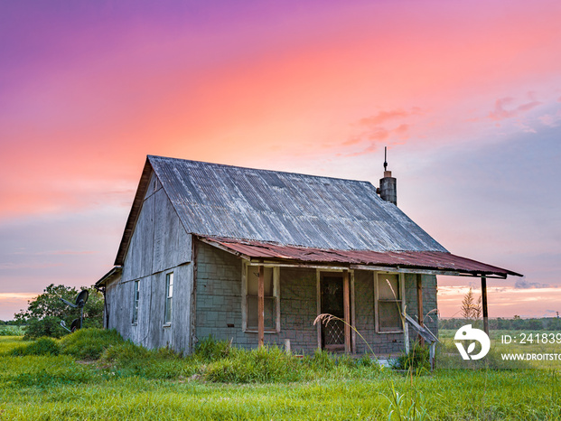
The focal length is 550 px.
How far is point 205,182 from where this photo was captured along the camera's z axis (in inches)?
713

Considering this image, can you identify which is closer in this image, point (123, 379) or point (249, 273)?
point (123, 379)

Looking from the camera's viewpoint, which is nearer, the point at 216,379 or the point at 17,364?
the point at 216,379

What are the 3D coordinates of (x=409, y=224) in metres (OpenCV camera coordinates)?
(4.97, 0.54, 20.89)

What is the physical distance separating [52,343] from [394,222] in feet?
42.0

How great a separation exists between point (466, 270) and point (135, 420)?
37.7 ft

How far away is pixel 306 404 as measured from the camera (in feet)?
26.2

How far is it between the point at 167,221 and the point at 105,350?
4578 mm

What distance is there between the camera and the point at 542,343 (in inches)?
462

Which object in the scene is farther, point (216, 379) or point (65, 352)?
point (65, 352)

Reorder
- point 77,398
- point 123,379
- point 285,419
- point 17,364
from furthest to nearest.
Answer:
point 17,364 > point 123,379 > point 77,398 > point 285,419

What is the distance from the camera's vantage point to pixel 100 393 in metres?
8.84

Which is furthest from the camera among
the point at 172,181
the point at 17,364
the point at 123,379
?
the point at 172,181

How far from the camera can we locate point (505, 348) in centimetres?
1280

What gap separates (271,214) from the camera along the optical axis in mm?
17496

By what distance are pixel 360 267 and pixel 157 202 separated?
24.9ft

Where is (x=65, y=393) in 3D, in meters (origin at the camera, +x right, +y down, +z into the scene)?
(-3.48, 2.96, 8.92)

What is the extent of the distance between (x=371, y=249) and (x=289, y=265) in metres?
5.03

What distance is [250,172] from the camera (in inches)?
799

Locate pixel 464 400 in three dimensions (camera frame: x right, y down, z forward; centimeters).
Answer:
(269, 278, 791)

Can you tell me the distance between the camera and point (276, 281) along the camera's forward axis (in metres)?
15.2

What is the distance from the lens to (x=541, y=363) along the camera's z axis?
40.4 feet

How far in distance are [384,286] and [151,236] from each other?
8.00 meters
